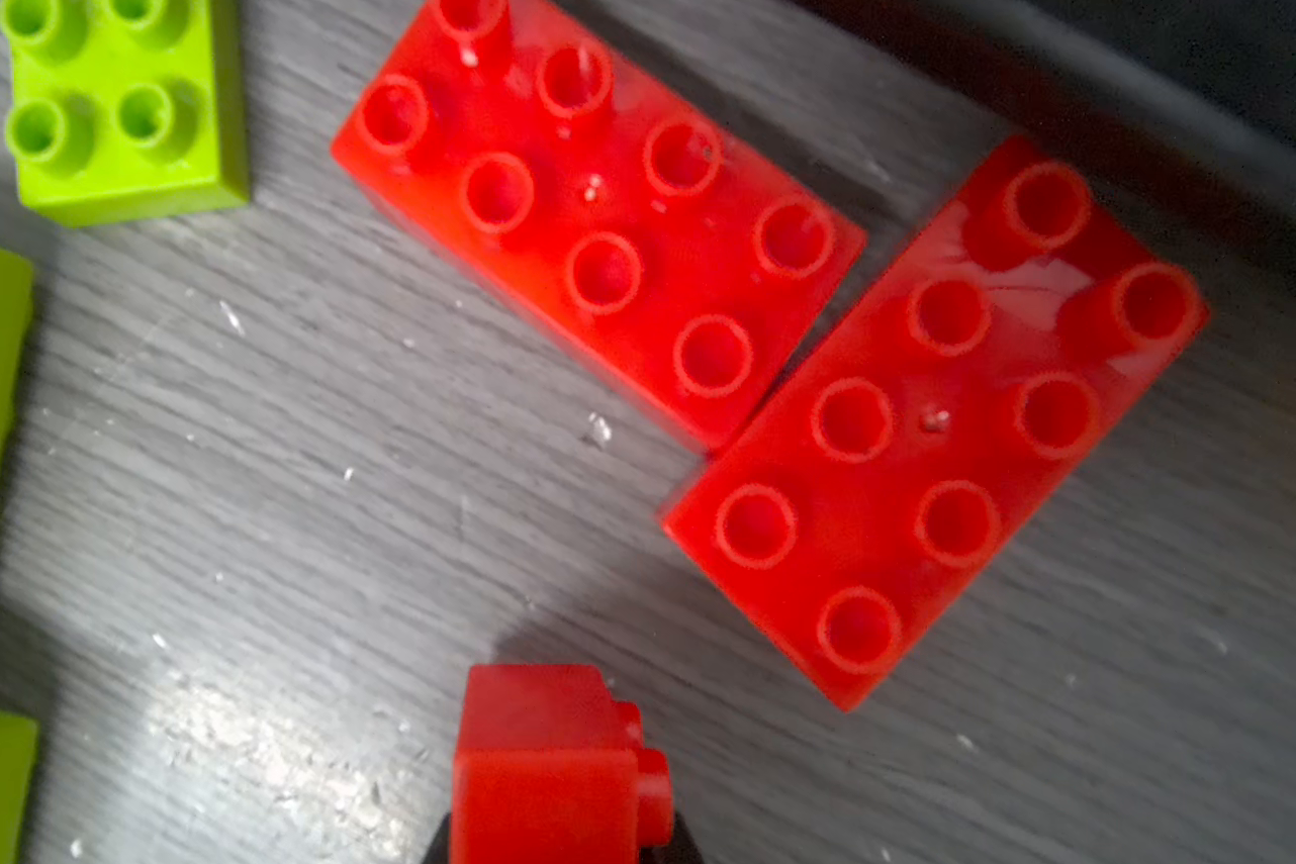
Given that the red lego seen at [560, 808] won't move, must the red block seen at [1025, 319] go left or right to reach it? left
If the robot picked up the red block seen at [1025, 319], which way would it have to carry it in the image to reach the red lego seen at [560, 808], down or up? down
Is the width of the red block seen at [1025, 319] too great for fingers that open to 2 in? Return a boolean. false
